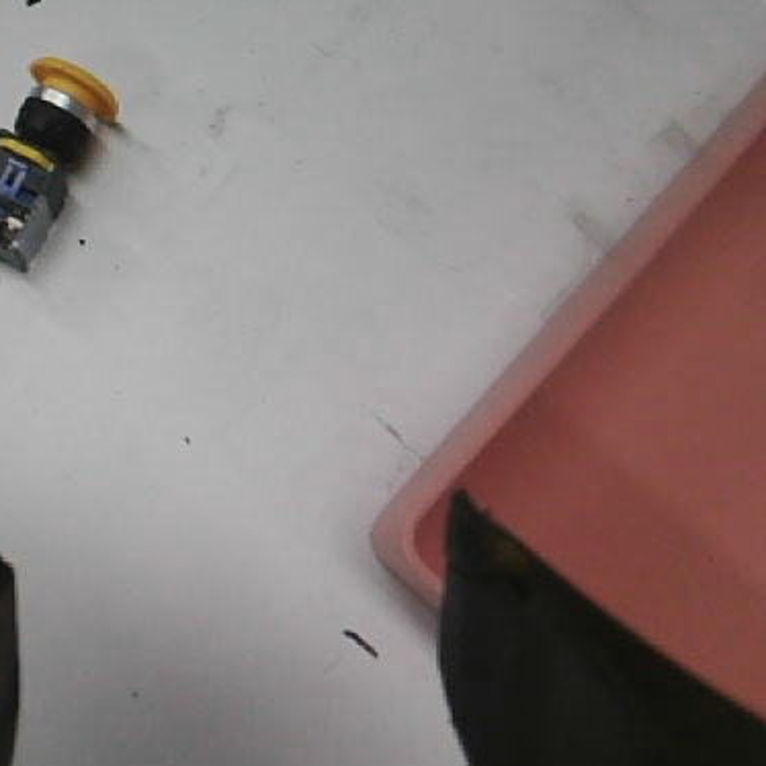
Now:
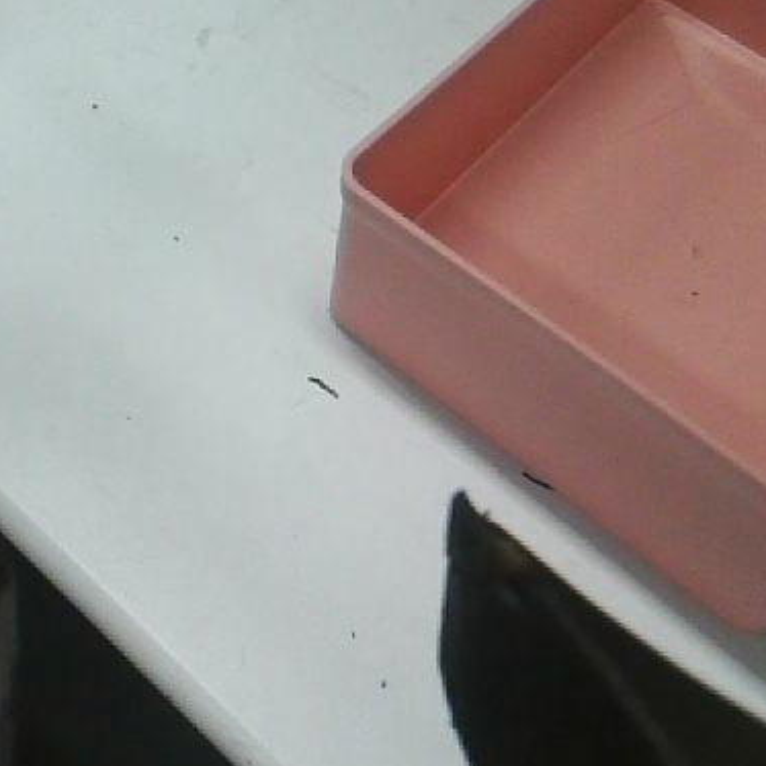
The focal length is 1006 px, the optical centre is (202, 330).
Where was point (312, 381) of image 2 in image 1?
[347, 636]
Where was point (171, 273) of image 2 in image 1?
[182, 490]
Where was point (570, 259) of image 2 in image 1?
[667, 460]
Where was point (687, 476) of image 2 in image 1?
out of view
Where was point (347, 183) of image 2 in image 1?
[407, 567]
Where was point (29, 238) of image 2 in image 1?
[10, 448]
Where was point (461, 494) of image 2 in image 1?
out of view
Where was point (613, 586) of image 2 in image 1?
out of view
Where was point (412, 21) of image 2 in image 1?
[493, 82]
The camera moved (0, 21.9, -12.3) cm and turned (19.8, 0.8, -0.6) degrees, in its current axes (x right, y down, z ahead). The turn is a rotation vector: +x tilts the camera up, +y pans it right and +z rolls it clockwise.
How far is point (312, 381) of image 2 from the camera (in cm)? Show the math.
Match in image 1: (347, 636)
Lens distortion: small
Corrected for the turn = (347, 636) rotated by (-19.8, -0.8, 0.6) degrees = (353, 1081)
Shift in y = 1081 - 381 = 700 px
Pixels from centre = 1081 - 330 = 751 px
Depth = (focal length * move down - pixels from centre * move ahead) / shift = (1006 * 21.9 - 751 * (-12.3)) / 700 = (22031.4 - (-9237.3)) / 700 = 31268.7 / 700 = 44.7 cm
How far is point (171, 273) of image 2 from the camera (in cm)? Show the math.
Match in image 1: (182, 490)
Lens distortion: small
Corrected for the turn = (182, 490) rotated by (-19.8, -0.8, 0.6) degrees = (160, 884)
Shift in y = 884 - 273 = 611 px
Pixels from centre = 884 - 330 = 554 px
Depth = (focal length * move down - pixels from centre * move ahead) / shift = (1006 * 21.9 - 554 * (-12.3)) / 611 = (22031.4 - (-6814.2)) / 611 = 28845.6 / 611 = 47.2 cm
